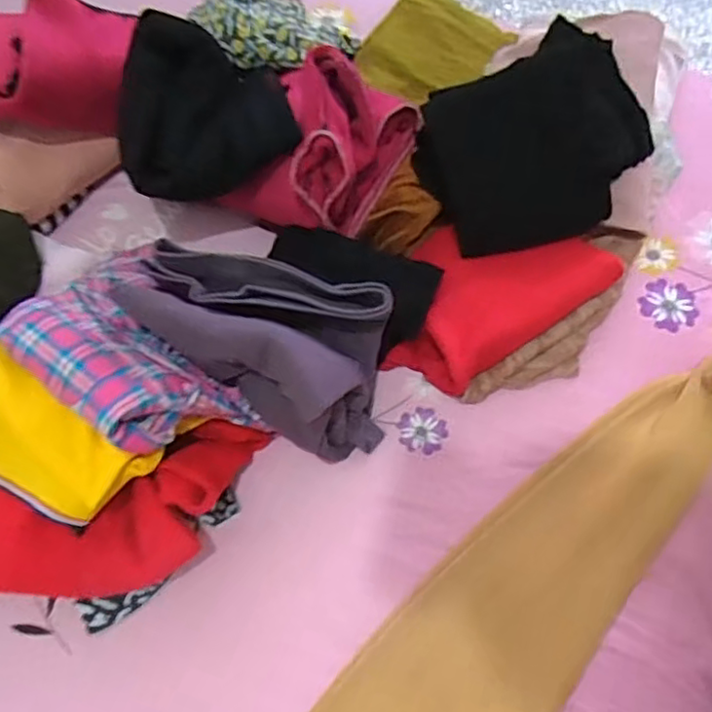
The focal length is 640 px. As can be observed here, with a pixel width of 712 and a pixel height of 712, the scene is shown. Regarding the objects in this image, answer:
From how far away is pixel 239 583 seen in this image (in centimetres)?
55.5

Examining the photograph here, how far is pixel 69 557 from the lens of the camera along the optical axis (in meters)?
0.513

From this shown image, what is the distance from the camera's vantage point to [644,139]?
61.2cm

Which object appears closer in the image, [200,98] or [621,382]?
[200,98]

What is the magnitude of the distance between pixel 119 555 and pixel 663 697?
0.462 metres

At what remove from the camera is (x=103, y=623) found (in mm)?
537

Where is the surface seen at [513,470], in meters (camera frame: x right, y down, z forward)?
(0.147, 0.107, 0.599)

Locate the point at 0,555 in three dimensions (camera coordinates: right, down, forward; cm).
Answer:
(-28.5, 16.0, 51.7)

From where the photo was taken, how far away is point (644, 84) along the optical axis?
2.126 feet

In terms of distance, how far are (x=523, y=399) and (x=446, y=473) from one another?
10.8 centimetres

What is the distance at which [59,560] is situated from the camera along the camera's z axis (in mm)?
515

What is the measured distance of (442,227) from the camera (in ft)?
2.206

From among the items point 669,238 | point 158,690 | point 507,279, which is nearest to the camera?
point 158,690

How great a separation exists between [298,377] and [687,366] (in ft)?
1.295

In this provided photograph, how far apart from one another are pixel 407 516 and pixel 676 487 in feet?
0.813

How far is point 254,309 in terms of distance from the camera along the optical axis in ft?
1.736

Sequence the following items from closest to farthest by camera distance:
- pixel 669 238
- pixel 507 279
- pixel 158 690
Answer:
pixel 158 690
pixel 507 279
pixel 669 238

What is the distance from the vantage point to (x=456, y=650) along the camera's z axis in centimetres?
53.4

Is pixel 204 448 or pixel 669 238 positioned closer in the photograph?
pixel 204 448

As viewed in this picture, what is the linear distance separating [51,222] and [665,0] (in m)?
1.592

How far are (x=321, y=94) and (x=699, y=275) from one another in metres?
0.427

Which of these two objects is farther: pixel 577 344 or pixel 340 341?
pixel 577 344

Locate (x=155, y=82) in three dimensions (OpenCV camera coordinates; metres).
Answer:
(-0.177, -0.241, 0.565)
